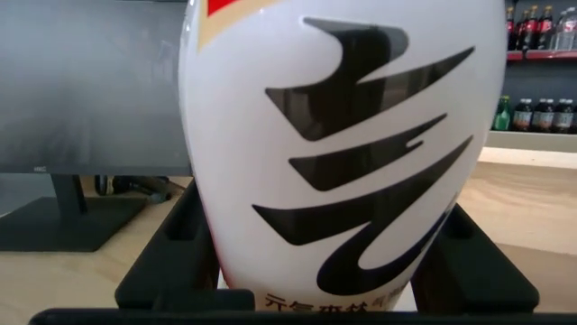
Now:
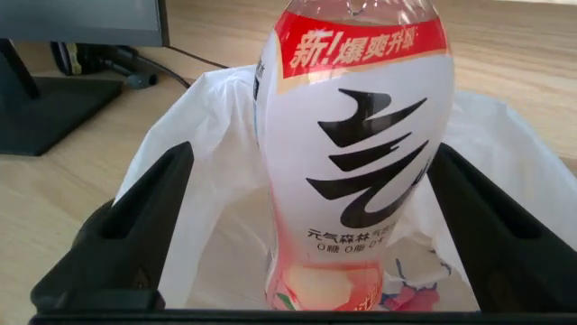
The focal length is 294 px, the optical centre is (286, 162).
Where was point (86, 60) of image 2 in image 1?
[118, 184]
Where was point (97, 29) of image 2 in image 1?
[149, 167]
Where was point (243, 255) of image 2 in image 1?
hidden
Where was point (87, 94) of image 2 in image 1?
[122, 208]
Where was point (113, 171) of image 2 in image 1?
hidden
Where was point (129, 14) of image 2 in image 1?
[171, 158]
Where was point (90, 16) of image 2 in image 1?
[146, 160]
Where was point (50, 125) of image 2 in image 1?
[99, 231]
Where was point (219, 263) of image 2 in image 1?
hidden
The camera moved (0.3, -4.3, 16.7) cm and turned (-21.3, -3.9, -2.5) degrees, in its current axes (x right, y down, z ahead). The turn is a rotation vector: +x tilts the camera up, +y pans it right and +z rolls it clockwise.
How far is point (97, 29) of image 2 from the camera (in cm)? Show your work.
Match in image 1: (149, 167)
Lens distortion: small
With the camera's turn undone = (149, 167) rotated by (21.3, 3.9, 2.5) degrees = (167, 49)
Shift in x = 167 - 97 = 70 px
Pixels from centre = 167 - 286 = -119 px
Depth = (focal length * move right - pixels from centre * move ahead) / shift = (294 * 0.3 - (-119) * 16.7) / 70 = (88.2 - (-1987.3)) / 70 = 2075.5 / 70 = 29.6 cm
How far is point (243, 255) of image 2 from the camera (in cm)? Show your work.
Match in image 1: hidden, so can't triangulate
Estimated depth ~ 20.7 cm
